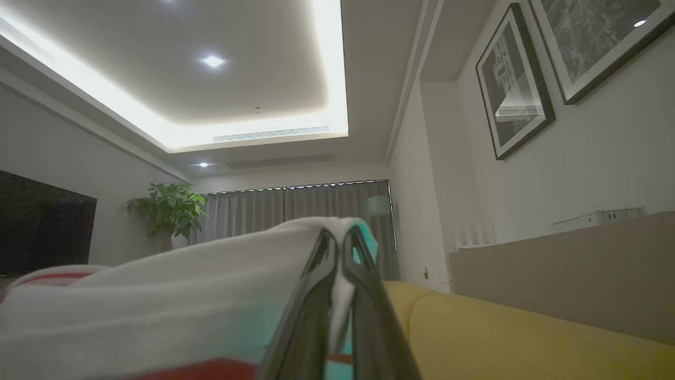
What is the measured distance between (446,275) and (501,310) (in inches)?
36.39

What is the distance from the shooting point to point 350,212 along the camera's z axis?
3691 mm

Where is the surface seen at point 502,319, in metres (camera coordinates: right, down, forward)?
(0.418, 0.273, 0.651)

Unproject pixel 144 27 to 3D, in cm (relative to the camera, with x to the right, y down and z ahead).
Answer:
(-135.0, -128.1, 174.2)

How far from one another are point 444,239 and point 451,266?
6.89 inches

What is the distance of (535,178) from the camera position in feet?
3.75

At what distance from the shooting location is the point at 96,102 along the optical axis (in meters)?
2.31

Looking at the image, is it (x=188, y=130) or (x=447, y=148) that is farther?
(x=188, y=130)

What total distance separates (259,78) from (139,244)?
88.17 inches

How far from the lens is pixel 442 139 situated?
179.0cm

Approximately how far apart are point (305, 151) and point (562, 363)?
129.68 inches

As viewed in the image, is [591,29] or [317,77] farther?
[317,77]

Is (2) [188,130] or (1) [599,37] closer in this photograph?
(1) [599,37]

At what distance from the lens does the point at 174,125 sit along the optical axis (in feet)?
9.54

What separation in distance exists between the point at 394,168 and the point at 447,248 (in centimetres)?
187.0

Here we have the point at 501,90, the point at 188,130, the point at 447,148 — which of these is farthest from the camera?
the point at 188,130

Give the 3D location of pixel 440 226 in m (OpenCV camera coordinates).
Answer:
(0.657, 0.094, 1.666)

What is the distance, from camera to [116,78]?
2.18 m

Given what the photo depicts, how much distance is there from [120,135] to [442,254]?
336.6 centimetres

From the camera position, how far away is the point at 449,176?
5.649 feet

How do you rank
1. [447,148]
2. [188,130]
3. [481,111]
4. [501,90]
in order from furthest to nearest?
[188,130] > [447,148] > [481,111] > [501,90]

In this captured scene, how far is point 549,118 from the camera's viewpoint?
101.0 cm

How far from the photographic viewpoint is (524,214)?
123.6 centimetres
